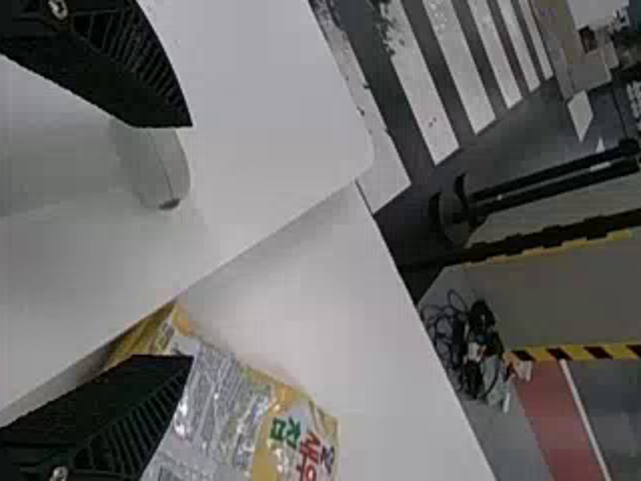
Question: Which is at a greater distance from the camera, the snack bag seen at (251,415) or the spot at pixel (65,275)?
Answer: the snack bag seen at (251,415)

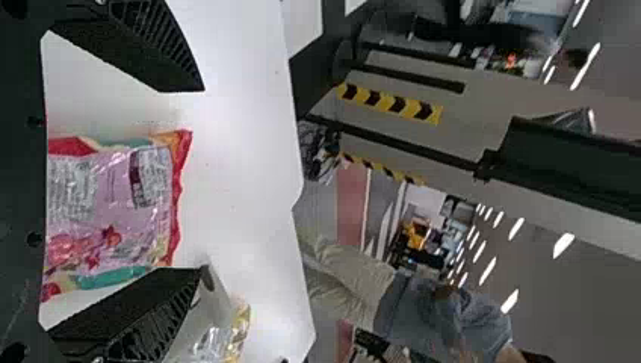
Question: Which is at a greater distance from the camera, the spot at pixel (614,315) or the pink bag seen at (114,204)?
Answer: the spot at pixel (614,315)

